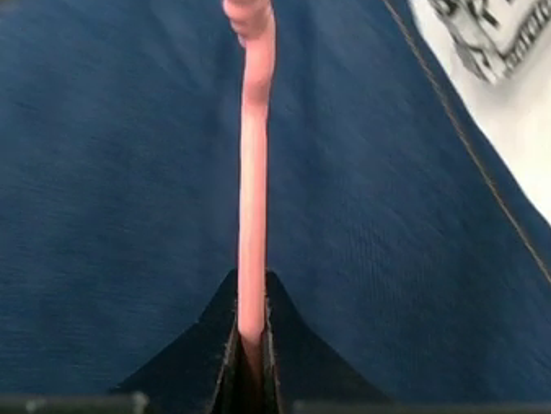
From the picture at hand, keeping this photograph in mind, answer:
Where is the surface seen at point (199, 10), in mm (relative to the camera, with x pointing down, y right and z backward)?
(-53, -20, -171)

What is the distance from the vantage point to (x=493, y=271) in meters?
0.206

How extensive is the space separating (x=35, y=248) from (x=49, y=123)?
0.031 m

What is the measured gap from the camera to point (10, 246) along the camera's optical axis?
0.138m

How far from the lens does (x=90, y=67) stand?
157 millimetres

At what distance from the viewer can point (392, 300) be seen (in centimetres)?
19.1

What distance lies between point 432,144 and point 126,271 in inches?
4.24

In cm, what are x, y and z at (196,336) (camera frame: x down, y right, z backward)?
(2.2, -1.3, -10.6)

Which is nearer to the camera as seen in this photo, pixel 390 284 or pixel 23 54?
pixel 23 54

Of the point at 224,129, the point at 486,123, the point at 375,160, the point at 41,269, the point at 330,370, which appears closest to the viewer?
the point at 330,370

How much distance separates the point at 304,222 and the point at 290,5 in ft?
0.208

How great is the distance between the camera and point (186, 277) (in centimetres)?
15.5

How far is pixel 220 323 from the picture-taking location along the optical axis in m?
0.113

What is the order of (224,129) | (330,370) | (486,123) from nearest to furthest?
(330,370) < (224,129) < (486,123)

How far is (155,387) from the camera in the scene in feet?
0.276

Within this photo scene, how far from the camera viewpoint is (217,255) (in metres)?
0.161

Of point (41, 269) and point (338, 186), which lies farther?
point (338, 186)

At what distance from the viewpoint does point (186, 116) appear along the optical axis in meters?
0.168

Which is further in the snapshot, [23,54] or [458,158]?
[458,158]

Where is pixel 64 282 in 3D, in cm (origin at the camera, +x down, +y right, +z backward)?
(1.7, -4.7, -14.1)

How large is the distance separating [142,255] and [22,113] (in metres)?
0.044

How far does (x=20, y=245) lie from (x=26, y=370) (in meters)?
0.027
